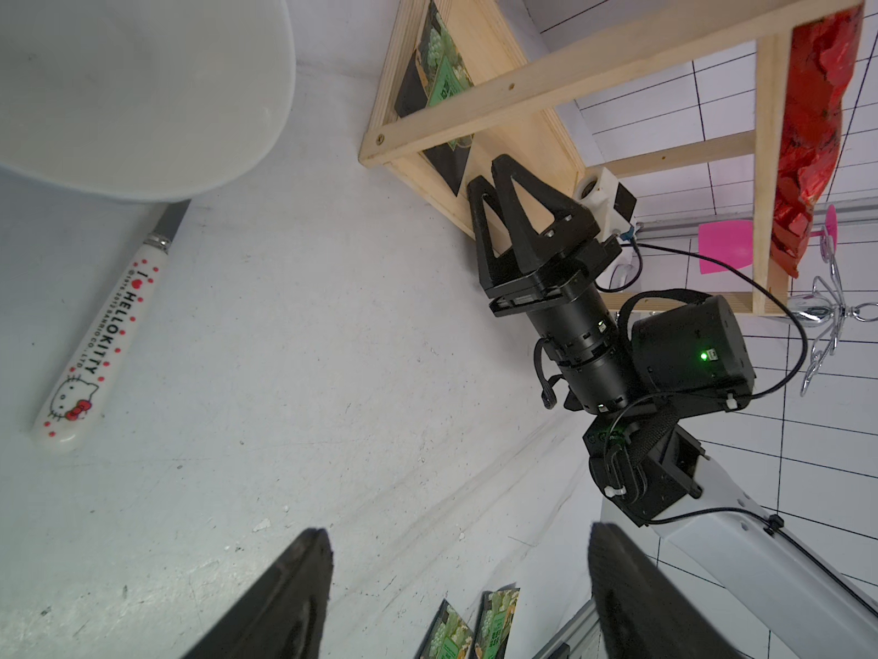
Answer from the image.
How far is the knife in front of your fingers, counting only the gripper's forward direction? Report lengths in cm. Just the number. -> 7.1
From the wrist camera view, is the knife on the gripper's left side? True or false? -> true
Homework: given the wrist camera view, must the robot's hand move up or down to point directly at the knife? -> up
